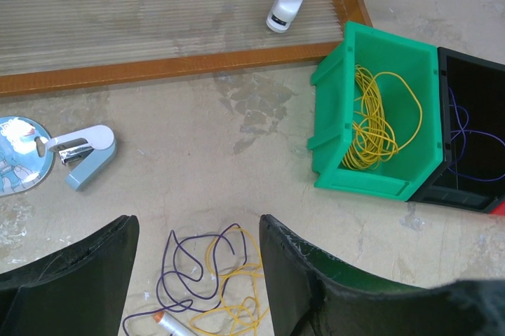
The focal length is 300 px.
Moving the green bin at x=383, y=52 over to the black bin at x=478, y=75 requires a horizontal shift in the frame to the right.
Which way the blue stapler moves to reach the green bin at x=383, y=52, left or right in the image: right.
The answer for where the black bin at x=478, y=75 is vertically in the image relative to the blue stapler is up.
Toward the blue stapler, the green bin at x=383, y=52 must move in the image in this vertical direction: down.
